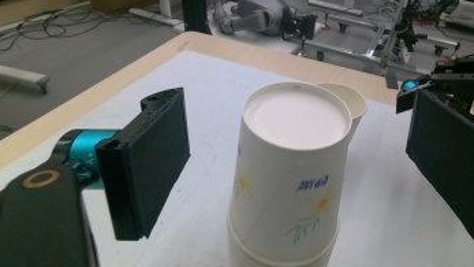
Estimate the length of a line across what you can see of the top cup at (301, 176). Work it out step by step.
True size ≈ 5.5 cm
Endpoints: (236, 168), (341, 182)
Size in pixels = √((341 − 236)² + (182 − 168)²) = 106 px
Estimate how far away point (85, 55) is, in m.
1.745
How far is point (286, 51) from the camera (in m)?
1.844
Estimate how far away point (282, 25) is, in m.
1.936
